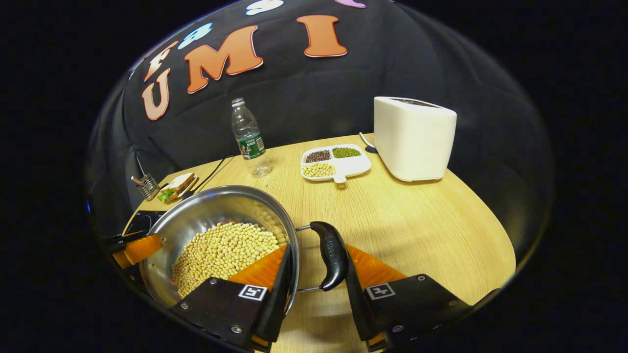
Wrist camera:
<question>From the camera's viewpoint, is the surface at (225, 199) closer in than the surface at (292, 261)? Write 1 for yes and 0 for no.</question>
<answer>0</answer>
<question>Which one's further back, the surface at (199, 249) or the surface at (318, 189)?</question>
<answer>The surface at (318, 189)</answer>
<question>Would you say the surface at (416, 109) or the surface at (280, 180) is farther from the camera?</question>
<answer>The surface at (280, 180)</answer>
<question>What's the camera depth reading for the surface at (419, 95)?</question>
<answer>Approx. 468 mm</answer>
